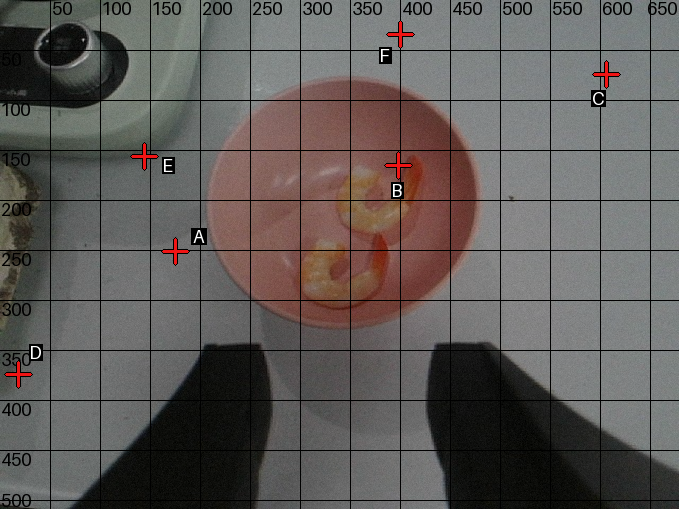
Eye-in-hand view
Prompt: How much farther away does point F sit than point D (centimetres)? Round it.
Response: 6 cm

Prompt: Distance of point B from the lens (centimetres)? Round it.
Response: 30 cm

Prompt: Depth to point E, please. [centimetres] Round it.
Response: 34 cm

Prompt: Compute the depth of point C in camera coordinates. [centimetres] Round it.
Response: 34 cm

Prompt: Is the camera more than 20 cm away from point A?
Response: yes

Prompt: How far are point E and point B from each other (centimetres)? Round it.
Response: 17 cm

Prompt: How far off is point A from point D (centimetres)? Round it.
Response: 11 cm

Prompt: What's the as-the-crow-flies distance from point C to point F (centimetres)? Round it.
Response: 14 cm

